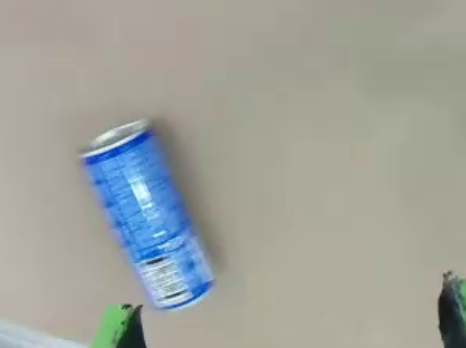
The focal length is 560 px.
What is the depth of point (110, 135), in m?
0.400
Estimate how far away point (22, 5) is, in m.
0.376
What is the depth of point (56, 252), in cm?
45.9
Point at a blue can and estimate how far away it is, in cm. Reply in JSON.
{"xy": [123, 158], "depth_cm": 35.8}
